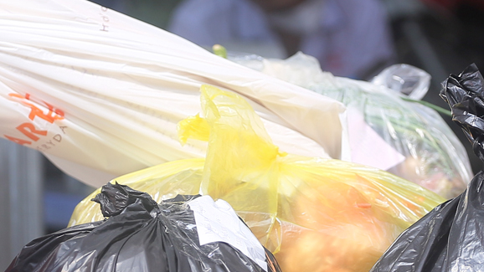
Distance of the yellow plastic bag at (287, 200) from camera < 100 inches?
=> Yep
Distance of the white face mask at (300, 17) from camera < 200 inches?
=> Yep
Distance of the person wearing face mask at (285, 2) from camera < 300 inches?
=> Yep
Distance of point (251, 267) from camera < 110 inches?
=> Yep
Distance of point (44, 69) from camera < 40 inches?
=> Nope
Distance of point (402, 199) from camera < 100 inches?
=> Yep
